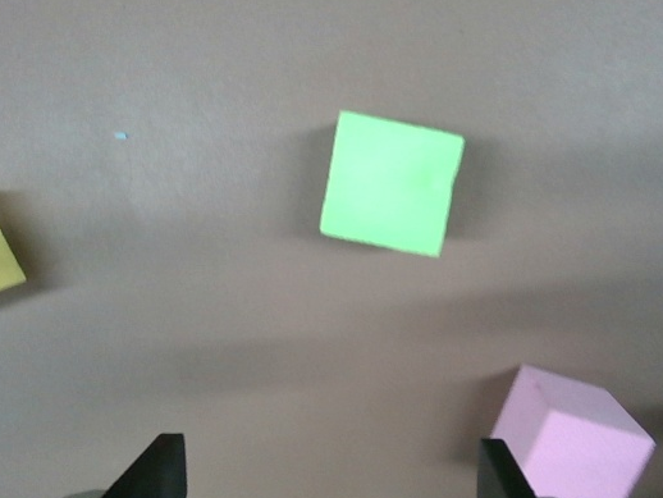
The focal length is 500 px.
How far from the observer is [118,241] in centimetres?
32.6

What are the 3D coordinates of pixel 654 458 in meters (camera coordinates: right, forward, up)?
(0.218, 0.312, -0.142)

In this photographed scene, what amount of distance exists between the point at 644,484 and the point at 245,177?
1.102ft

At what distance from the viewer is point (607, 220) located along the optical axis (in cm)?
28.8

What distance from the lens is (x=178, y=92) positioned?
0.304 m

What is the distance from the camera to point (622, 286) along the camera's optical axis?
29.4 centimetres

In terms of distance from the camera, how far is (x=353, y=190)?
24.3 centimetres

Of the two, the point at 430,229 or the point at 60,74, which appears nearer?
the point at 430,229

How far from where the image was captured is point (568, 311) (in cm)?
30.1

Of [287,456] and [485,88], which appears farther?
[287,456]

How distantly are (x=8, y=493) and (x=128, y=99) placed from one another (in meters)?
0.303

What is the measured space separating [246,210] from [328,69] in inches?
3.80

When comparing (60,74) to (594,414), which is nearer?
(594,414)

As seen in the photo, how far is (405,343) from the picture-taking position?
0.316 metres

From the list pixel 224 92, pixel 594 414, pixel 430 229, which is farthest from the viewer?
pixel 224 92

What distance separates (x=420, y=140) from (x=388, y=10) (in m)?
0.094

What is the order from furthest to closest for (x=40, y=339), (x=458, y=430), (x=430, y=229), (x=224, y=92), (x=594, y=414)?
(x=40, y=339)
(x=458, y=430)
(x=224, y=92)
(x=594, y=414)
(x=430, y=229)

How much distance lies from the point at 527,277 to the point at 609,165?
0.262ft

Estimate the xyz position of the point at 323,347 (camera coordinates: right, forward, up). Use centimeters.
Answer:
(-0.5, 32.3, -6.5)

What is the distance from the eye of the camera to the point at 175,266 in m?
0.324

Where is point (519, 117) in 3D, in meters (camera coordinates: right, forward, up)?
(0.108, 0.284, 0.076)

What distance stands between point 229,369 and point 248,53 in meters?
0.198

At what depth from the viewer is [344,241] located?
0.308 m
